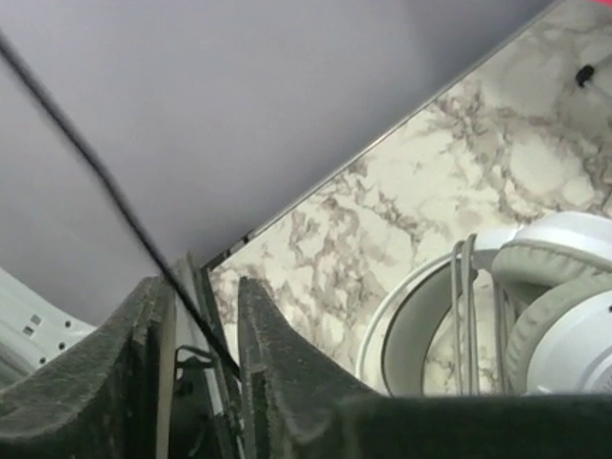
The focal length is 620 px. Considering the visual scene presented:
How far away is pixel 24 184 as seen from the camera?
708mm

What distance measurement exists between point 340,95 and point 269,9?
5.57 inches

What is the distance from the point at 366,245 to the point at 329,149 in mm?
202

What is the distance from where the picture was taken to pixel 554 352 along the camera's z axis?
35.6 cm

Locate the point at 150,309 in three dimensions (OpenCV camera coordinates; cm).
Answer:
(-3.0, 1.6, 11.7)

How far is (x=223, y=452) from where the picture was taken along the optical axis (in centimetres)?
55.8

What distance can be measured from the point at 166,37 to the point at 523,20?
442 millimetres

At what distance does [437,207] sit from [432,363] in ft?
0.574

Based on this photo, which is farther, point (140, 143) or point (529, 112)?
point (140, 143)

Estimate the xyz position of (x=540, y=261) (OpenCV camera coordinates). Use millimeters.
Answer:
(141, 19, 395)

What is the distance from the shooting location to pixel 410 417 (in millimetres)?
34

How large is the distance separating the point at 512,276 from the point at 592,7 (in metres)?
0.422

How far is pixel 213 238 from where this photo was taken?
82.3 cm

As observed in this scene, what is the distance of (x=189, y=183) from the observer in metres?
0.771

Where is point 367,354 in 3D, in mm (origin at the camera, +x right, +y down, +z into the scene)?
(48, 101, 510)

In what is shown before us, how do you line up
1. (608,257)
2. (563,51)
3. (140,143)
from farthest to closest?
(140,143)
(563,51)
(608,257)

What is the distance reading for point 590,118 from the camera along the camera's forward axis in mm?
590

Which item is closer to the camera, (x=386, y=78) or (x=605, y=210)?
(x=605, y=210)

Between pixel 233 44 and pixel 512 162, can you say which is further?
pixel 233 44

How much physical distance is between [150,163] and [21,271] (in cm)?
22.6

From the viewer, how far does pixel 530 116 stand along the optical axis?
0.633 metres

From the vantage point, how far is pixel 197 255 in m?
0.828

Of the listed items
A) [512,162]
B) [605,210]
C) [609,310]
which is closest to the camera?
[609,310]
